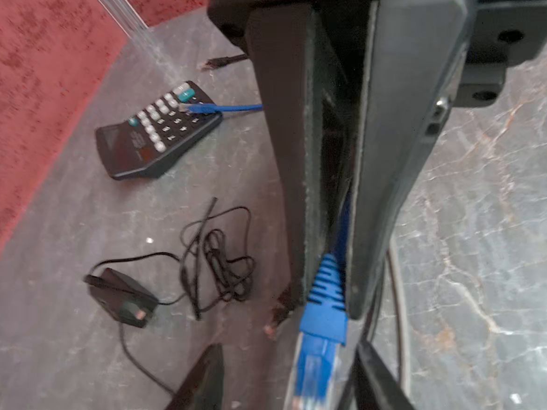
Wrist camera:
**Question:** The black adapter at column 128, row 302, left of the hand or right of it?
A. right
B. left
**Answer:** B. left

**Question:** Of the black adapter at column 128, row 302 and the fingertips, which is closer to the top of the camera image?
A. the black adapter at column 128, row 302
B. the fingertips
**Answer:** A. the black adapter at column 128, row 302

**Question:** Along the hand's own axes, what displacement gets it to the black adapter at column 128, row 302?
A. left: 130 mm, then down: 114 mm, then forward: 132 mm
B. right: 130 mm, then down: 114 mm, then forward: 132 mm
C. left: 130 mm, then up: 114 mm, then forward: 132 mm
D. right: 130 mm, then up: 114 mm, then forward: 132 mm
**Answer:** A. left: 130 mm, then down: 114 mm, then forward: 132 mm

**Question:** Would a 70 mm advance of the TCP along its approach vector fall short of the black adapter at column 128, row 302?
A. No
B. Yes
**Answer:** B. Yes

